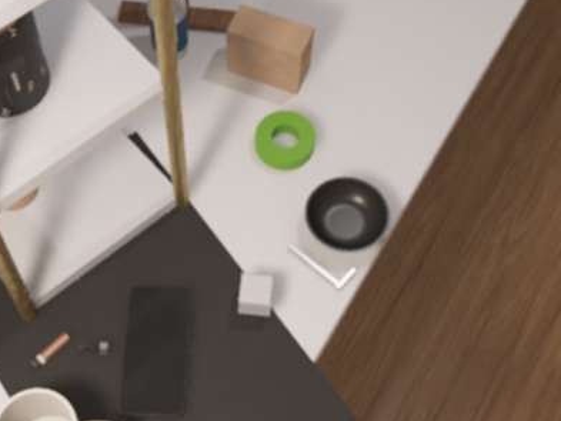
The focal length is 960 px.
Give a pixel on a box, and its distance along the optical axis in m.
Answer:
[269,49], 1.100 m

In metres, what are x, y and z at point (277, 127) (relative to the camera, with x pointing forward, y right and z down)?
(1.116, -0.004, -0.096)

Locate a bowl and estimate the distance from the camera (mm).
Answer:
(347, 214), 1080 mm

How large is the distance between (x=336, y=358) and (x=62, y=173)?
0.78m

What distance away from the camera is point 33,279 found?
1011 millimetres

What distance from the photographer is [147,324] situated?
1003mm

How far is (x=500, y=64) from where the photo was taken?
2.02 metres

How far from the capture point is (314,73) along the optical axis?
3.850ft

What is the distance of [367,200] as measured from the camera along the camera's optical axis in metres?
1.08

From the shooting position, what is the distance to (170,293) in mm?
1021

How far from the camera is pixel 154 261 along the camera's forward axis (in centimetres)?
104.6

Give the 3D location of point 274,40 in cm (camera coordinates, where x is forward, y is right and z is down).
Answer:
(109.6, -0.7, -19.3)

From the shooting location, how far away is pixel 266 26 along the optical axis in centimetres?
110.5
